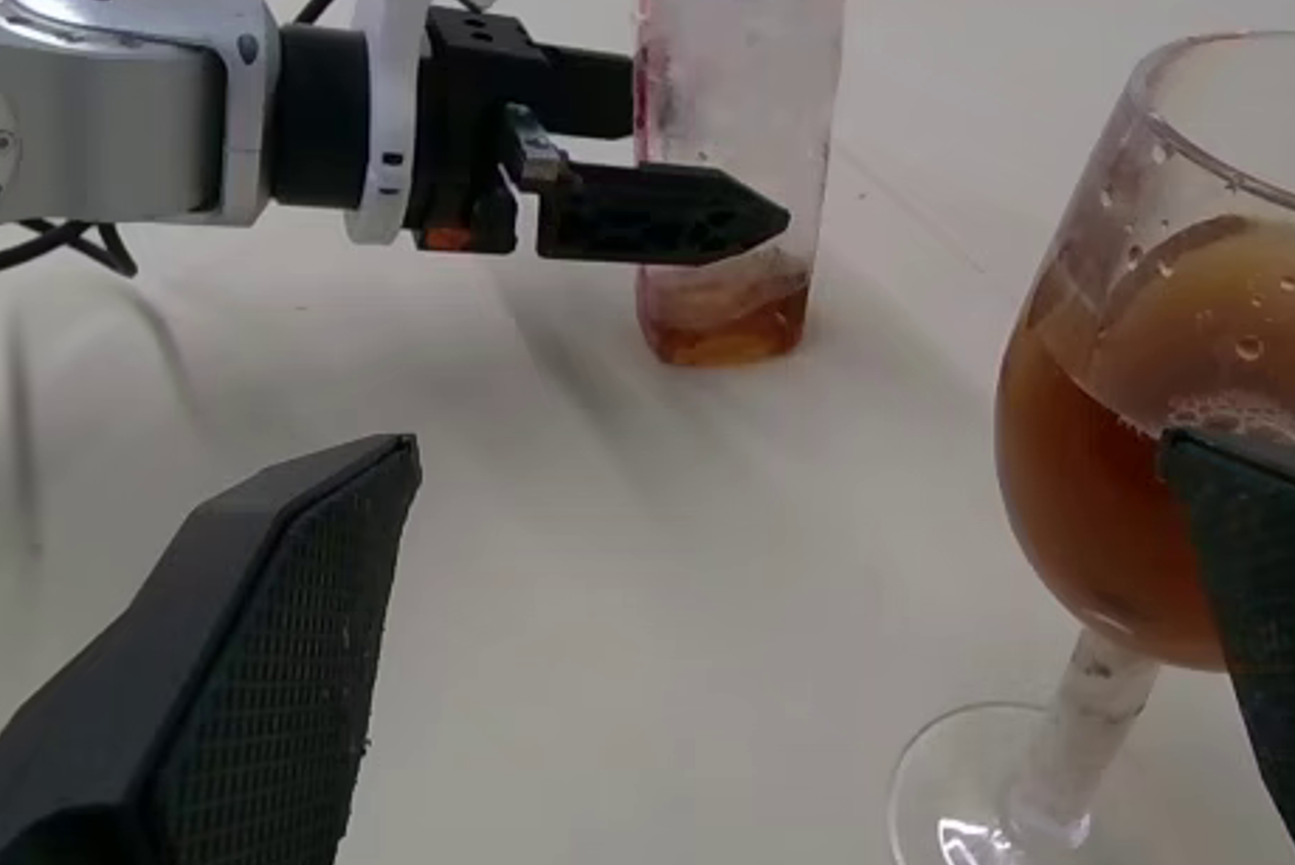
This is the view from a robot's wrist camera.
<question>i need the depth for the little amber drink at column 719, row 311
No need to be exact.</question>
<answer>14in</answer>
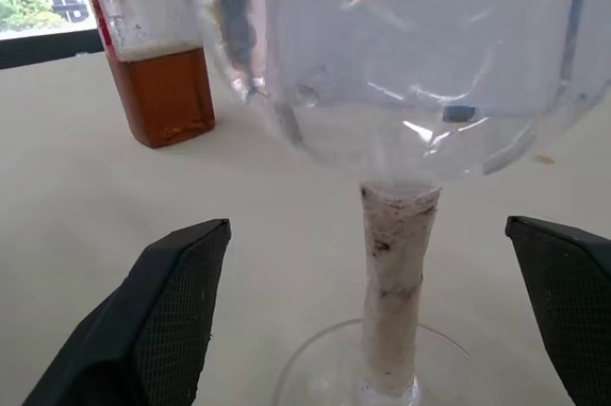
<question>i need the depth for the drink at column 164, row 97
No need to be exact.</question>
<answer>11in</answer>
